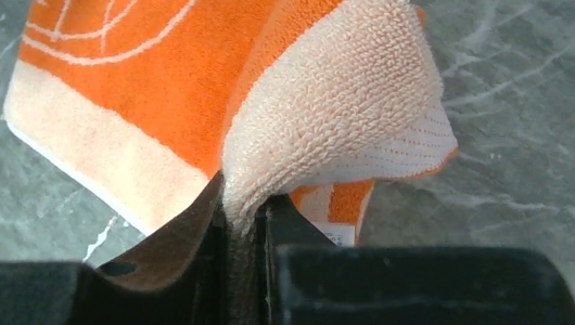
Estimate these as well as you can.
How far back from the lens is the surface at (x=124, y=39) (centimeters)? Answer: 26.0 cm
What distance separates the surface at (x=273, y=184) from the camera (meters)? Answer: 0.113 m
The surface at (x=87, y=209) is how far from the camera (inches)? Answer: 12.6 in
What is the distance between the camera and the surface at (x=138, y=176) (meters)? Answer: 0.270 m
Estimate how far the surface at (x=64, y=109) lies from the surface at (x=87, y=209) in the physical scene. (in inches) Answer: 2.9 in
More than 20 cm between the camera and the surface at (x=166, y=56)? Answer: yes
